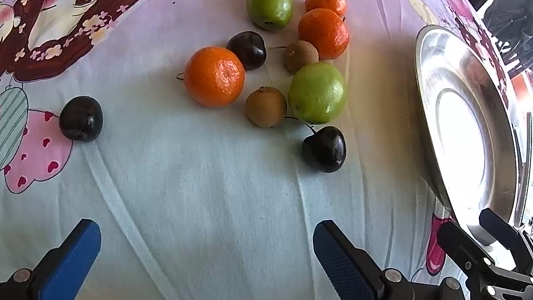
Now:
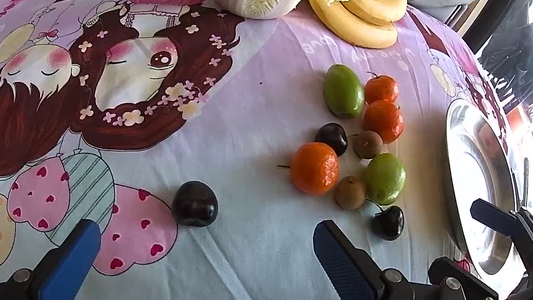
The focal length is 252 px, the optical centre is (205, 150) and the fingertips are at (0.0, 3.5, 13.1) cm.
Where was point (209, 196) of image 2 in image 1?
[93, 108]
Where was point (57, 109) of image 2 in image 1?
[0, 57]
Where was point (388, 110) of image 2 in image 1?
[325, 17]
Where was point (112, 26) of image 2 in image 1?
out of view
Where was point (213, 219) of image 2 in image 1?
[97, 132]
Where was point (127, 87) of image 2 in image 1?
[52, 27]
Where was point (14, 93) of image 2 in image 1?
out of view
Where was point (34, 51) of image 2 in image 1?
out of view
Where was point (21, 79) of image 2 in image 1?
out of view
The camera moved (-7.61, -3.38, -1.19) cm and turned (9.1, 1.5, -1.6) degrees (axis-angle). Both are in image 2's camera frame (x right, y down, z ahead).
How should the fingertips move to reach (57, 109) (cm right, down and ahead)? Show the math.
Match in image 1: (0, 57)
Lens distortion: too large to triangulate
Estimated depth ≈ 19.4 cm
Right of the camera ≈ -13.2 cm
Down from the camera ≈ -3.6 cm
From the fingertips = (right, down, depth) - fingertips = (-13.2, -3.6, 19.4) - (0.0, 3.5, 13.1) = (-13.2, -7.1, 6.3) cm
Between the fingers? no
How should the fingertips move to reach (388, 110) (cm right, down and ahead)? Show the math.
Match in image 1: (325, 17)
Lens distortion: too large to triangulate
Estimated depth ≈ 17.5 cm
Right of the camera ≈ 15.9 cm
Down from the camera ≈ -3.5 cm
From the fingertips = (right, down, depth) - fingertips = (15.9, -3.5, 17.5) - (0.0, 3.5, 13.1) = (15.9, -7.0, 4.4) cm
Between the fingers? no
